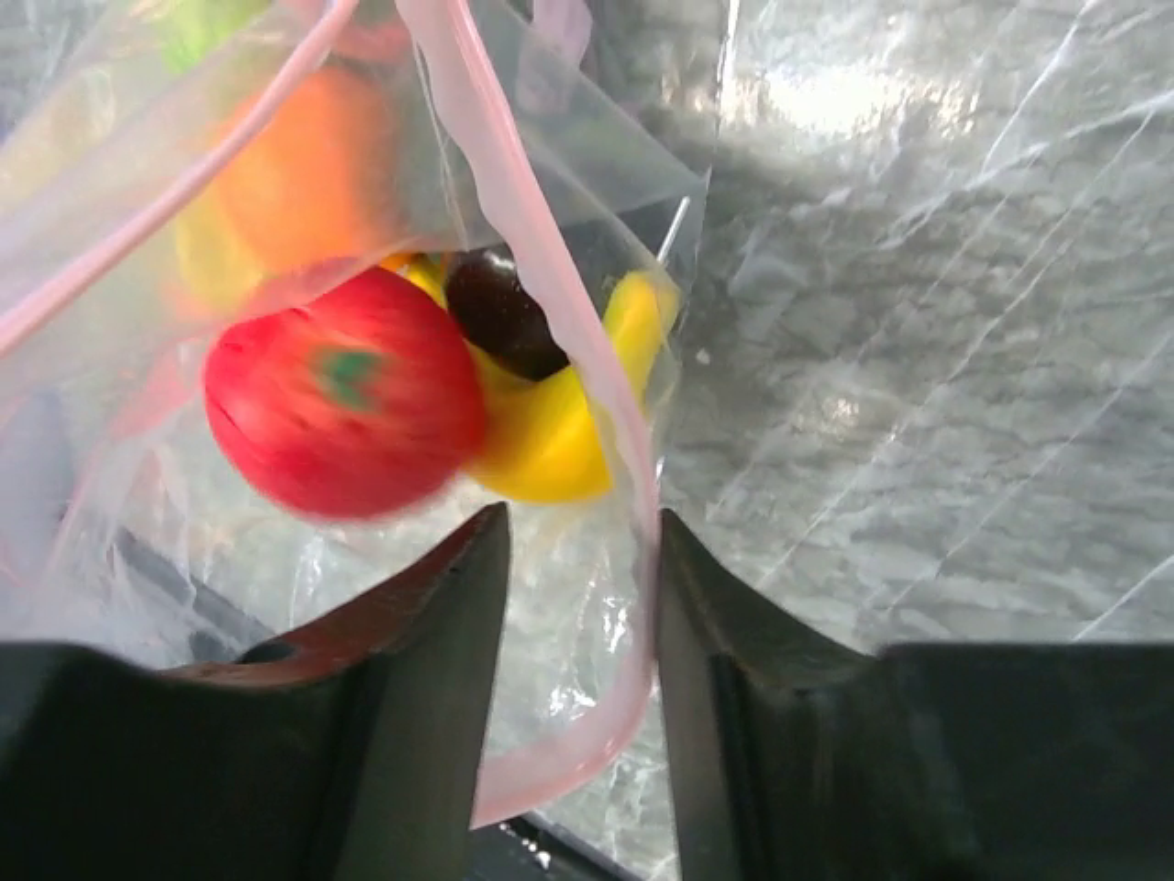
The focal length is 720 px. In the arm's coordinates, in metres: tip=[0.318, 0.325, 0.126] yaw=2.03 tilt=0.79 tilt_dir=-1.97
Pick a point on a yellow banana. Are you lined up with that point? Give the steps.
Yellow banana: pixel (551, 432)
Going straight down, the gripper lands at: (774, 408)
Error right in the image ~ -0.028 m
Error up in the image ~ 0.008 m, ignoring height (the point only appears below the landing spot because of the viewpoint)
Image right, in the arm's axes = (cos(yaw), sin(yaw)) = (cos(2.03), sin(2.03)) = (-0.443, 0.896)
Image up, in the arm's axes = (-sin(yaw), cos(yaw)) = (-0.896, -0.443)
Move = error right * image right + error up * image up = -0.028 * (-0.443, 0.896) + 0.008 * (-0.896, -0.443) = (0.005, -0.029) m
New position = tip + move = (0.318, 0.325) + (0.005, -0.029) = (0.323, 0.296) m
Length of the move = sqrt(0.005**2 + (-0.029)**2) = 0.029 m
Lined up (within 0.02 m)? 0.029 >= 0.02, so no
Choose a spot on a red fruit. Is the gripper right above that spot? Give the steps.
Red fruit: pixel (340, 413)
Going straight down, the gripper lands at: (774, 408)
Error right in the image ~ -0.065 m
Error up in the image ~ 0.015 m
Image right, in the arm's axes = (cos(yaw), sin(yaw)) = (cos(2.03), sin(2.03)) = (-0.443, 0.896)
Image up, in the arm's axes = (-sin(yaw), cos(yaw)) = (-0.896, -0.443)
Move = error right * image right + error up * image up = -0.065 * (-0.443, 0.896) + 0.015 * (-0.896, -0.443) = (0.015, -0.065) m
New position = tip + move = (0.318, 0.325) + (0.015, -0.065) = (0.333, 0.260) m
Length of the move = sqrt(0.015**2 + (-0.065)**2) = 0.067 m
Lined up (within 0.02 m)? 0.067 >= 0.02, so no
